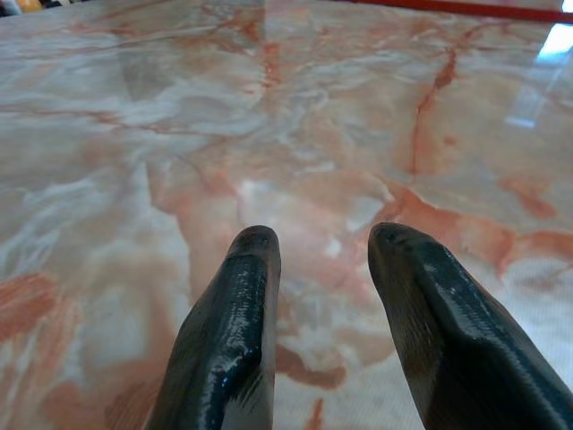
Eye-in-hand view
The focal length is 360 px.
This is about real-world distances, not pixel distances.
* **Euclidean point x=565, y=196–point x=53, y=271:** 30 centimetres.
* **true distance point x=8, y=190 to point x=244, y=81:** 24 centimetres.
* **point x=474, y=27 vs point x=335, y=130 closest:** Point x=335, y=130.
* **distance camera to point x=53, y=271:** 18 centimetres.
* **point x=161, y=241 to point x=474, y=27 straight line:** 58 centimetres.
